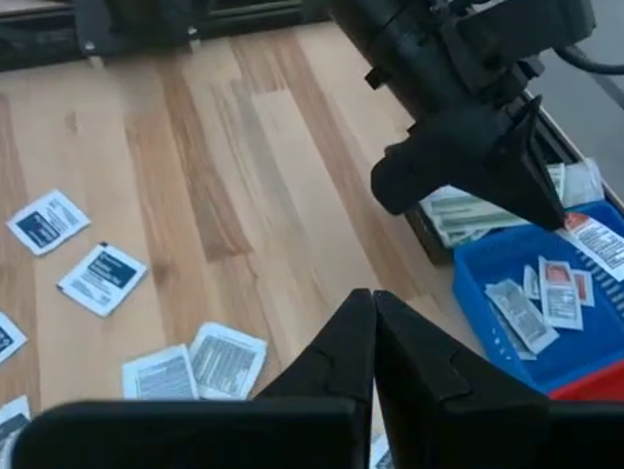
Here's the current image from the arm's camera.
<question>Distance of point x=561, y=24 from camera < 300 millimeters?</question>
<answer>yes</answer>
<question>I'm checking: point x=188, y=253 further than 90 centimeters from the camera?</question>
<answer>no</answer>
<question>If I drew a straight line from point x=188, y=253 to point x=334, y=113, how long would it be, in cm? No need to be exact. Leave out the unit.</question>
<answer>22</answer>
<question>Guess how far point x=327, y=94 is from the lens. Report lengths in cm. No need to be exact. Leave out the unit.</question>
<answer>50</answer>
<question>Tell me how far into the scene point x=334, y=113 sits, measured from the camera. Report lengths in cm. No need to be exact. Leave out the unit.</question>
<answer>48</answer>
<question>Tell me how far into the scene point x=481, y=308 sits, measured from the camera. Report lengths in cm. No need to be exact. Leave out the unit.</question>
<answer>32</answer>
